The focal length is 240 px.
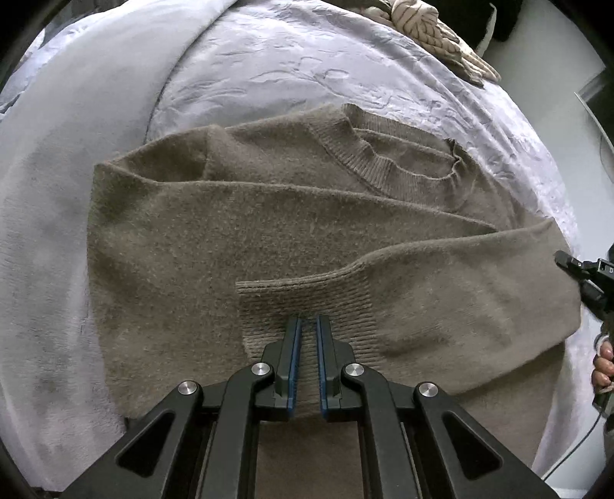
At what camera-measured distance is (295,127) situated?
0.544 ft

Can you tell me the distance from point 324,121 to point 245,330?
169 millimetres

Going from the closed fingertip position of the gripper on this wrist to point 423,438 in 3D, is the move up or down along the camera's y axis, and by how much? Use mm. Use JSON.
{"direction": "down", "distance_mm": 19}

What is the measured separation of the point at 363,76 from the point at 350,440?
33.5 cm

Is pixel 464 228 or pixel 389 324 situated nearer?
pixel 389 324

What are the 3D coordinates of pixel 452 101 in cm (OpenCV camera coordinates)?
(19.5, -21.3, 22.1)

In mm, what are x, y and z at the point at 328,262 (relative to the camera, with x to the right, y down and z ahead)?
(13, 1, 142)

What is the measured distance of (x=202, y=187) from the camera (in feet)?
0.453

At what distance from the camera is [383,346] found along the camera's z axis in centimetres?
13.0

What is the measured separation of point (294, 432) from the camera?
112mm

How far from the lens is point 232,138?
0.508 ft

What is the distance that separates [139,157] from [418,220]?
0.707ft

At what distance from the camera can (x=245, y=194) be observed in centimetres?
14.1

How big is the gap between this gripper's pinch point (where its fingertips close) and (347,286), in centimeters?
3.1

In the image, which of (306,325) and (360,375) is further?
(306,325)

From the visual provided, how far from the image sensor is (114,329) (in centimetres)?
10.3

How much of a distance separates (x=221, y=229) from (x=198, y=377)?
88 millimetres

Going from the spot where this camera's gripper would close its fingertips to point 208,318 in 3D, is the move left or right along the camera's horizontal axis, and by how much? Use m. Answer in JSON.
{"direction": "left", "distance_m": 0.055}

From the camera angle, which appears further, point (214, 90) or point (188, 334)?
point (214, 90)

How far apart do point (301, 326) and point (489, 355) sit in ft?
0.521

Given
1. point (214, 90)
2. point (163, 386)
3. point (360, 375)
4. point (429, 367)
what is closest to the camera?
point (360, 375)

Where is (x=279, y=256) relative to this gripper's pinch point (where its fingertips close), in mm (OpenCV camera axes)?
(-16, -37, 7)

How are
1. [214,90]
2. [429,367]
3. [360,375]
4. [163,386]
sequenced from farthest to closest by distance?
[214,90]
[429,367]
[163,386]
[360,375]

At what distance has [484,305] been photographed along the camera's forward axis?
0.516 feet

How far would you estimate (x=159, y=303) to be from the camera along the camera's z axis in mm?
117

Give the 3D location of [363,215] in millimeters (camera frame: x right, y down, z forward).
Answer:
(38, -30, 155)
